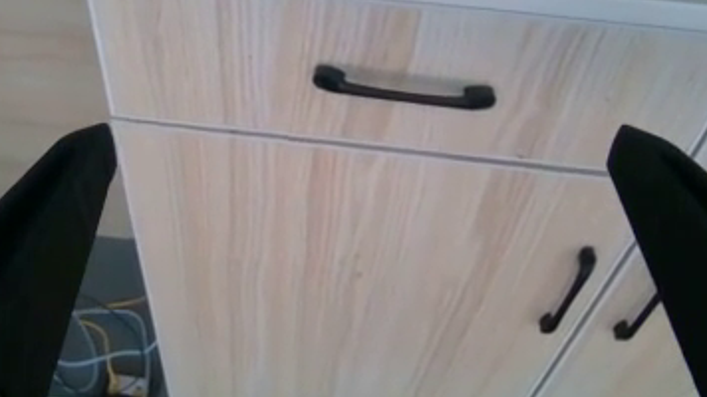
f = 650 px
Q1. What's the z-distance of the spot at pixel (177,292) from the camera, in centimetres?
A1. That's 66.3 centimetres.

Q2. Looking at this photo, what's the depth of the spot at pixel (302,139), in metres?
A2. Its depth is about 0.501 metres.

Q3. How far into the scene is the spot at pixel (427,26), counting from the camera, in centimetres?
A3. Its depth is about 42.4 centimetres.

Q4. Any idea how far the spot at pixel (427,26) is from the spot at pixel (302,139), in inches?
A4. Around 5.3 inches.

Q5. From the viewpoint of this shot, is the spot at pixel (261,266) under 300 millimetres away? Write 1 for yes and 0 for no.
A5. 0

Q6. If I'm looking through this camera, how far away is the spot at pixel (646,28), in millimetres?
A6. Looks like 416 millimetres.

